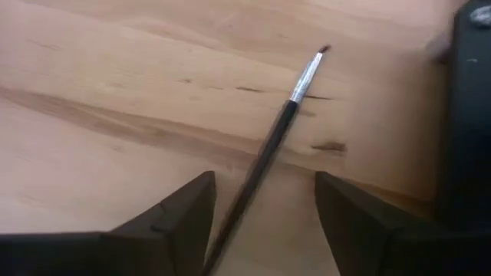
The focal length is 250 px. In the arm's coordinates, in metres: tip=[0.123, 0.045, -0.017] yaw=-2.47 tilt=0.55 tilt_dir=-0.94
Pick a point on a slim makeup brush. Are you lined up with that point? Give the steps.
Slim makeup brush: pixel (263, 162)
Where the gripper would land: (265, 182)
Offset right in the picture ≈ -0.001 m
Offset up in the picture ≈ 0.010 m
Picture right, in the arm's axes = (cos(yaw), sin(yaw)) = (cos(-2.47), sin(-2.47)) = (-0.783, -0.622)
Picture up, in the arm's axes = (-sin(yaw), cos(yaw)) = (0.622, -0.783)
Move = offset right · picture right + offset up · picture up = -0.001 · (-0.783, -0.622) + 0.010 · (0.622, -0.783) = (0.007, -0.007) m
Goal = tip + move = (0.123, 0.045) + (0.007, -0.007) = (0.130, 0.038) m
Distance to move = √(0.007² + (-0.007)²) = 0.010 m
Lined up (within 0.02 m)? 0.010 < 0.02, so yes
